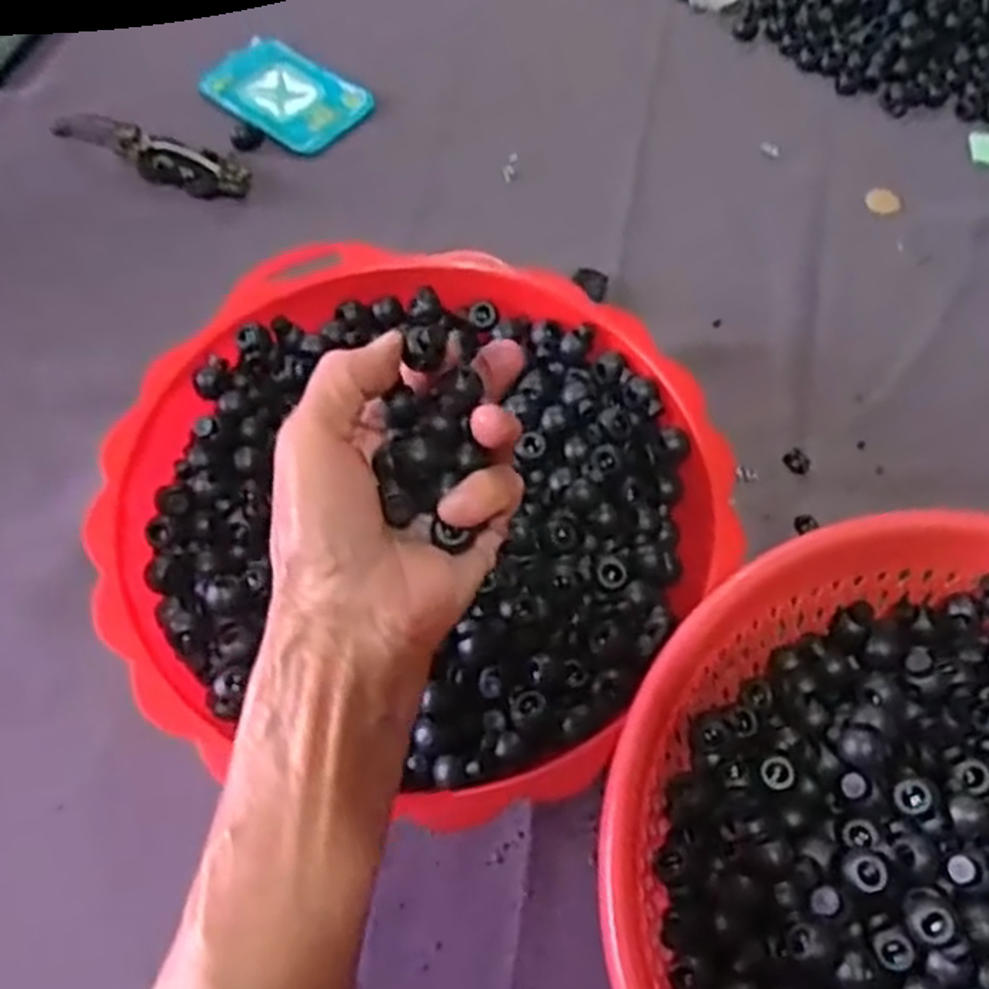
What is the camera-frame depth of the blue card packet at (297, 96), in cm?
59.8
